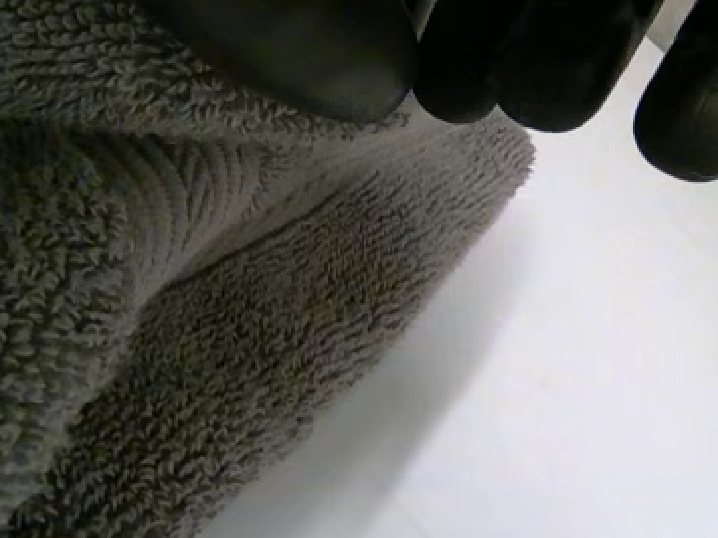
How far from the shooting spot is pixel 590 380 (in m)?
0.255

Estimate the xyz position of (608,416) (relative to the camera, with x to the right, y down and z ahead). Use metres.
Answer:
(0.080, 0.047, 0.249)

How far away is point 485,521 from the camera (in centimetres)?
19.6

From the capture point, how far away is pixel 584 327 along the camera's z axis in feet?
0.894

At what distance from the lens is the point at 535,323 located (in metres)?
0.256

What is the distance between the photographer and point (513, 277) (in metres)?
0.265

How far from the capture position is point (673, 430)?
0.266 meters

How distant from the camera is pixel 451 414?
0.209 metres

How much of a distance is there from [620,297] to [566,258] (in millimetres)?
28

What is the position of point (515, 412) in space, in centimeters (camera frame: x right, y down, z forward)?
(4.5, 4.1, 22.5)

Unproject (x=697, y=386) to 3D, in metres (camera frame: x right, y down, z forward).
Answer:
(0.130, 0.045, 0.292)

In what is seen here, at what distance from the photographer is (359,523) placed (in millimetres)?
173

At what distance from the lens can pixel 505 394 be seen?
0.746ft
